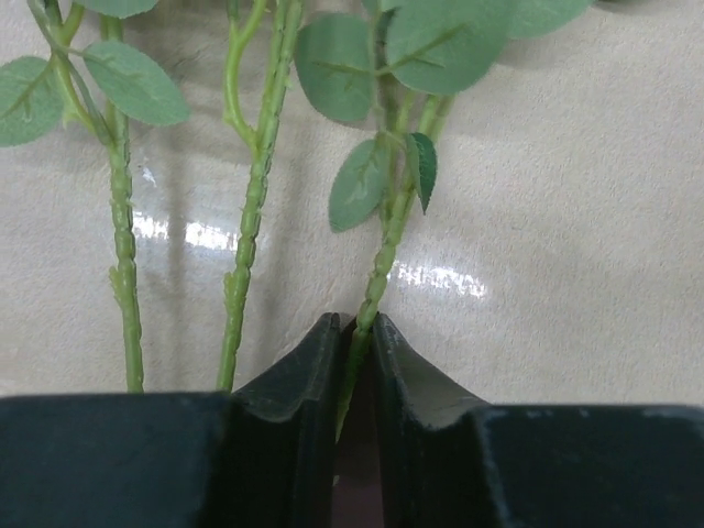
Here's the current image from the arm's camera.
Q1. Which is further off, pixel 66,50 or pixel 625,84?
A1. Pixel 625,84

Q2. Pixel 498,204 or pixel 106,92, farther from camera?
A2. Pixel 498,204

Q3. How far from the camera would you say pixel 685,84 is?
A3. 160 mm

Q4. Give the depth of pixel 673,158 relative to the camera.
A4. 160 mm

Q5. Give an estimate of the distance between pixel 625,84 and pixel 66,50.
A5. 185 mm

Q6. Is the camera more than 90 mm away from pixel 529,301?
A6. Yes

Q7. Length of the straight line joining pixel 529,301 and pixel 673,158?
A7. 77 mm

